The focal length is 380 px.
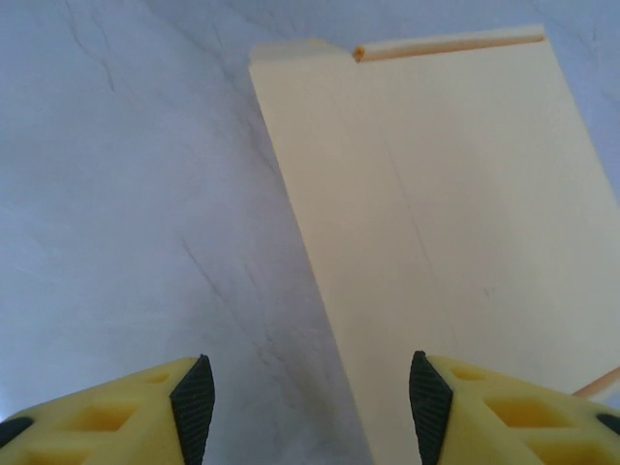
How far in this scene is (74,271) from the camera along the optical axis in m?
0.134

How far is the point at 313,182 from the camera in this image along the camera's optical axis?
0.123m

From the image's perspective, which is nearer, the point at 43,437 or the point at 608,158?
the point at 43,437

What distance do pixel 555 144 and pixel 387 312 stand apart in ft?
0.349

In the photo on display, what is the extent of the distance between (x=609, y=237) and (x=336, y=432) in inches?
5.40

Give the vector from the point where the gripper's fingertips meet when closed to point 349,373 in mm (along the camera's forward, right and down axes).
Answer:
(23, 12, 7)

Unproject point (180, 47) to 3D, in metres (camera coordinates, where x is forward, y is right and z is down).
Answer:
(0.164, -0.054, -0.081)

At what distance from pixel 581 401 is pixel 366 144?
9.3 cm

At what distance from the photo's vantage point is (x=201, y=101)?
162 mm

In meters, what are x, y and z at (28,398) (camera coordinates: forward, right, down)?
(0.123, -0.090, 0.054)

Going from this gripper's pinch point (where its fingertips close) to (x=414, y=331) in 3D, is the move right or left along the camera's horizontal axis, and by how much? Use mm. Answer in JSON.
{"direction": "right", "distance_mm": 34}

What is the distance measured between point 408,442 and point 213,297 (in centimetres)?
8.3

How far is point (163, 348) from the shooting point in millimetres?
137

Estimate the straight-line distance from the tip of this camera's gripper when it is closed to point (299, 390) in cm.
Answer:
6.1

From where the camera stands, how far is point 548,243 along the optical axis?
146 mm

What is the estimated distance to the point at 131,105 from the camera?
0.153m

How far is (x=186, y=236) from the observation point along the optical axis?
148 mm

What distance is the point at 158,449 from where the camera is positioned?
0.207ft

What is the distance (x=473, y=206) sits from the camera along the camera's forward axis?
13.9cm

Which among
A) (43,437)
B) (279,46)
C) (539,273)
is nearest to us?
(43,437)

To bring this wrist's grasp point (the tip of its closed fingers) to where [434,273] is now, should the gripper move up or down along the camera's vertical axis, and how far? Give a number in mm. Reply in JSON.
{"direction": "up", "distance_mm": 22}

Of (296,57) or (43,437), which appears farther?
(296,57)

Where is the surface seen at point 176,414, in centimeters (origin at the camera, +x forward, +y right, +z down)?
(7.1, -2.4, 3.4)

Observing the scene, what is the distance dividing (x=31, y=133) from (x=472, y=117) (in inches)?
6.58

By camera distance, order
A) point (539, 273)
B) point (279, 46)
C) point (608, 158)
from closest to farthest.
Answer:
1. point (539, 273)
2. point (279, 46)
3. point (608, 158)

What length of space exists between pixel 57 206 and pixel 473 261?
151mm
